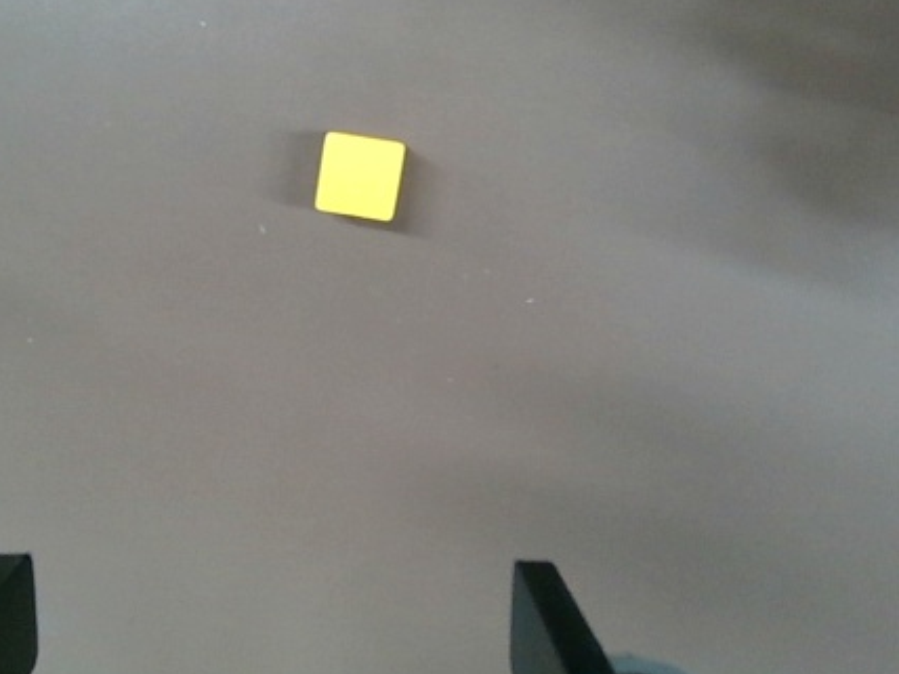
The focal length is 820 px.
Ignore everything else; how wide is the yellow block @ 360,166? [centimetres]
5.2

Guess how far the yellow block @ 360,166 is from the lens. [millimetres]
515

